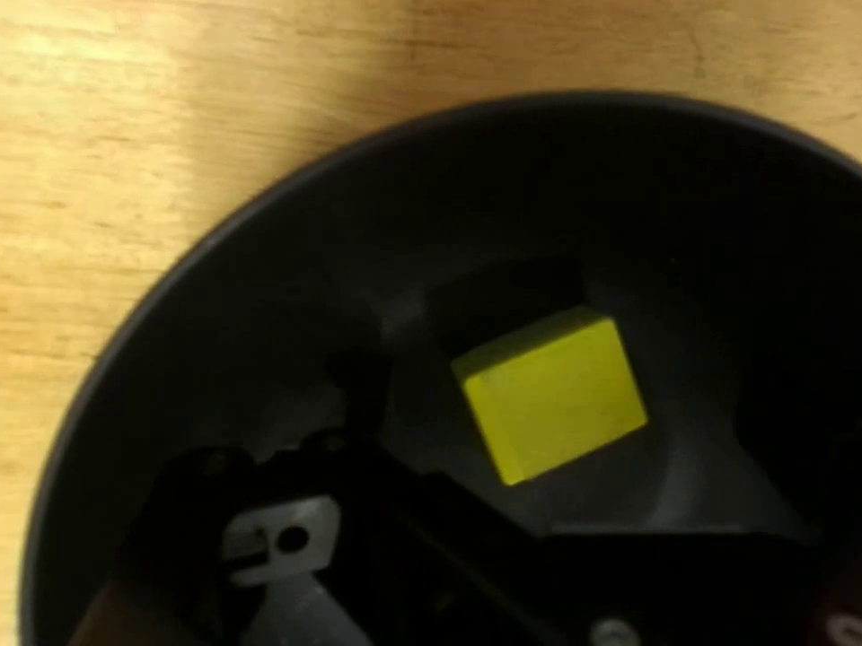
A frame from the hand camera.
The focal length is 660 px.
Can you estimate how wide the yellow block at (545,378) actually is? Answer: Looks like 3.6 centimetres.
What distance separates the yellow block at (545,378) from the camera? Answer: Looks like 14.5 centimetres.
